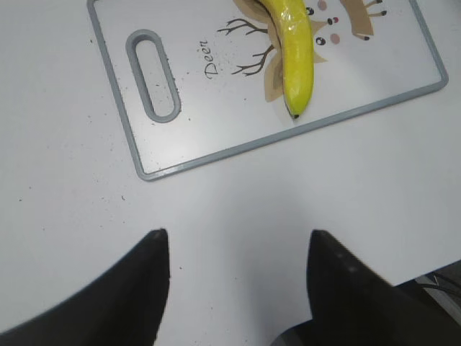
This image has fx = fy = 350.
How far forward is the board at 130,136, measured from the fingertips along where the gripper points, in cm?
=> 26.5 cm.
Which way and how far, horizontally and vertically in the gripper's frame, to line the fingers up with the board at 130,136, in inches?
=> Left by 4.5 in; down by 1.4 in.
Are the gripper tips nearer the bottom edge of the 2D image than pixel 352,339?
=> No.
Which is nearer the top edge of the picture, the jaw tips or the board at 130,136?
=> The board at 130,136.
